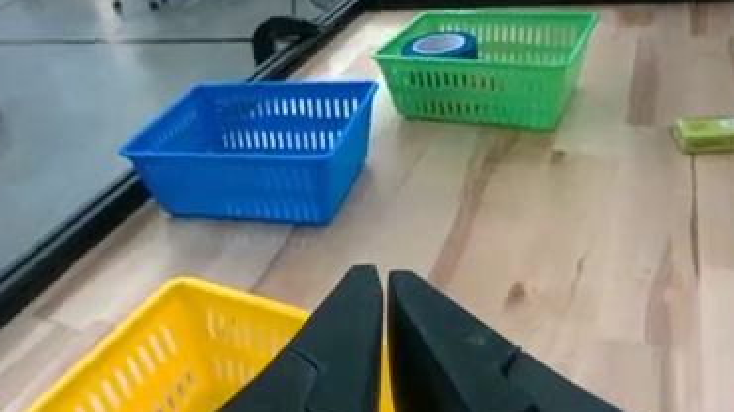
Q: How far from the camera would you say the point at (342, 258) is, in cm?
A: Roughly 35.2 centimetres.
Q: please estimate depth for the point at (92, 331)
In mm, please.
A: It's about 337 millimetres away.
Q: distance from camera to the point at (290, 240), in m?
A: Maybe 0.375 metres.
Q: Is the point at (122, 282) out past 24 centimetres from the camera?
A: Yep.
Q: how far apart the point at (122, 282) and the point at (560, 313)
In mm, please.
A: Around 240 millimetres, point to point.
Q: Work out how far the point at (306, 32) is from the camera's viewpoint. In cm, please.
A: Estimated at 68.0 centimetres.
